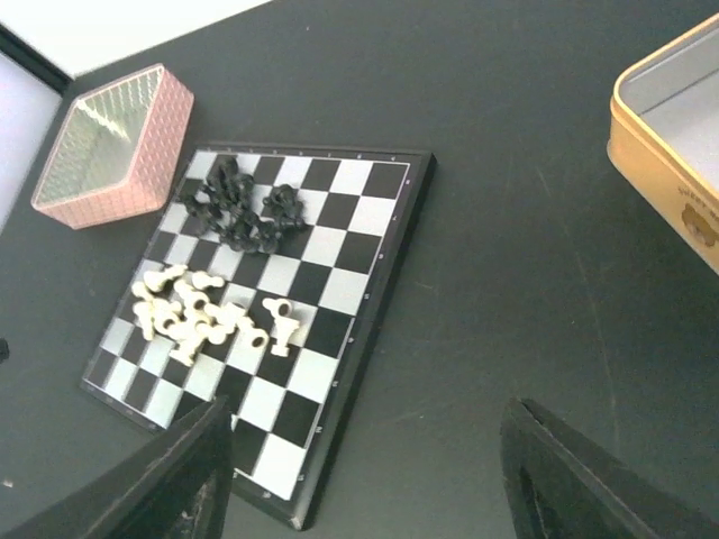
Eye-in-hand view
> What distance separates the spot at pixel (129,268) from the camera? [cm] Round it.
47 centimetres
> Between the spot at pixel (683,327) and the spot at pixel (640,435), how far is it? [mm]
64 millimetres
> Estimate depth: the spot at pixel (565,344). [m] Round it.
0.26 metres
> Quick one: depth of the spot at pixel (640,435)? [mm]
230 millimetres
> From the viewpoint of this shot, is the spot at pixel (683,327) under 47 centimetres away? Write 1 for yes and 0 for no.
1
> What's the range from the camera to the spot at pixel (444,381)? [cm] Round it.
28 centimetres
